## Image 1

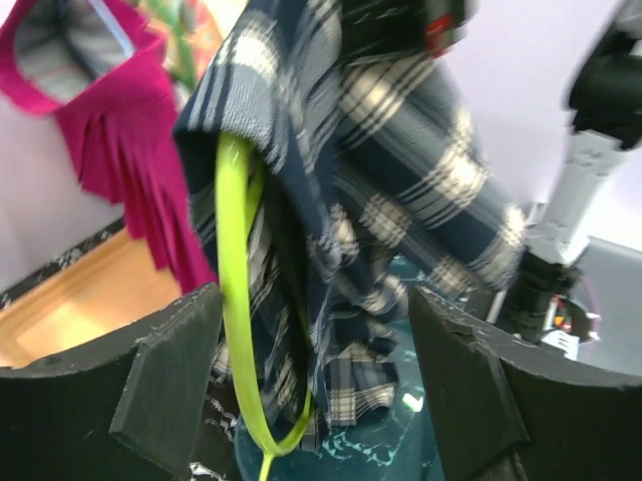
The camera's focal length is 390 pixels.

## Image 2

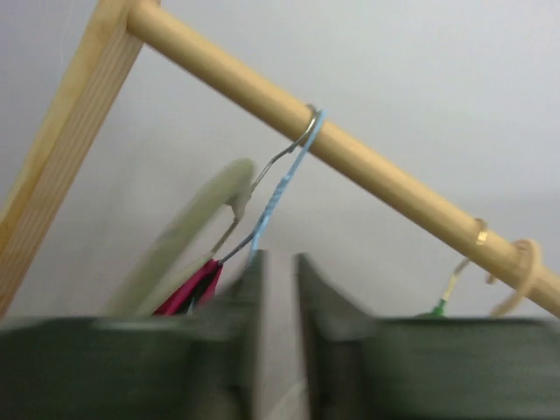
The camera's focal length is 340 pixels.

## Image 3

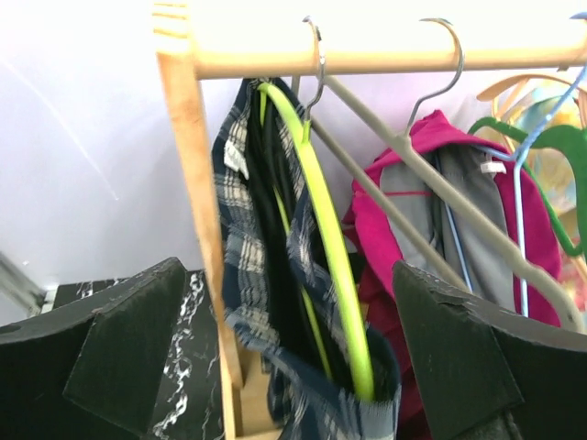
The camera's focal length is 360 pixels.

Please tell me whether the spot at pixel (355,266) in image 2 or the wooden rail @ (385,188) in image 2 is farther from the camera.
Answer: The spot at pixel (355,266) in image 2 is more distant.
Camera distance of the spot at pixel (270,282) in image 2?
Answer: Somewhere near 53.9 cm.
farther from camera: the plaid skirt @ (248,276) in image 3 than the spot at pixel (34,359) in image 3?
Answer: yep
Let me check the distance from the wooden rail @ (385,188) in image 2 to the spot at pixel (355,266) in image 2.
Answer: I get 27.7 cm.
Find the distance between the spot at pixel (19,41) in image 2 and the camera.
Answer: Close to 49.7 cm.
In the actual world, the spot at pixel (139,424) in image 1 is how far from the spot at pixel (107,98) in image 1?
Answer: Straight line: 36.3 cm.
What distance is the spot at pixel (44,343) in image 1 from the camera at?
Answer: I'd say 59.8 cm.
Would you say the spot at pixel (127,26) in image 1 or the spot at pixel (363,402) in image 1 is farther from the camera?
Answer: The farther one is the spot at pixel (363,402) in image 1.
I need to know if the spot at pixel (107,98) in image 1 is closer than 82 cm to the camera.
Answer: yep
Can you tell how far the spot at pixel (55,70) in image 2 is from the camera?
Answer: Depth: 50.1 cm.
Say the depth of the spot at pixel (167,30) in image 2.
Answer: 25.9 cm.
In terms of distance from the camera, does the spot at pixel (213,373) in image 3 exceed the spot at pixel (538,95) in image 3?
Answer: yep
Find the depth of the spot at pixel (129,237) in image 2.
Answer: Close to 54.1 cm.
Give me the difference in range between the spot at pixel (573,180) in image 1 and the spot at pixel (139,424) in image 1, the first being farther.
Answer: 36.1 cm behind.
